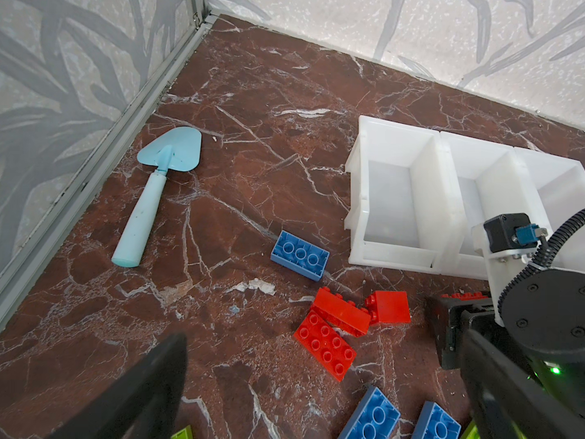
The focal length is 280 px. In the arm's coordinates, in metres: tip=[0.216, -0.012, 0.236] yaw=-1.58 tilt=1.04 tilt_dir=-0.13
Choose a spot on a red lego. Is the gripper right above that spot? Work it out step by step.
Red lego: at (333, 352)
Where the gripper would land: (272, 369)
Error right in the picture ≈ 0.060 m
Error up in the picture ≈ 0.014 m
Picture right, in the arm's axes = (cos(yaw), sin(yaw)) = (cos(-1.58), sin(-1.58)) = (-0.009, -1.000)
Picture up, in the arm's axes = (-sin(yaw), cos(yaw)) = (1.000, -0.009)
Move = error right × picture right + error up × picture up = 0.060 × (-0.009, -1.000) + 0.014 × (1.000, -0.009) = (0.013, -0.060) m
Goal = tip + move = (0.216, -0.012) + (0.013, -0.060) = (0.229, -0.072) m
Length of the move = √(0.013² + (-0.060)²) = 0.061 m
Lined up (within 0.02 m)? 0.061 ≥ 0.02, so no
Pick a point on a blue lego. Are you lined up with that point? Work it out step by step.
Blue lego: at (295, 253)
Where the gripper would land: (272, 369)
Error right in the picture ≈ 0.015 m
Error up in the picture ≈ 0.110 m
Picture right, in the arm's axes = (cos(yaw), sin(yaw)) = (cos(-1.58), sin(-1.58)) = (-0.009, -1.000)
Picture up, in the arm's axes = (-sin(yaw), cos(yaw)) = (1.000, -0.009)
Move = error right × picture right + error up × picture up = 0.015 × (-0.009, -1.000) + 0.110 × (1.000, -0.009) = (0.110, -0.016) m
Goal = tip + move = (0.216, -0.012) + (0.110, -0.016) = (0.326, -0.028) m
Length of the move = √(0.110² + (-0.016)²) = 0.111 m
Lined up (within 0.02 m)? 0.111 ≥ 0.02, so no
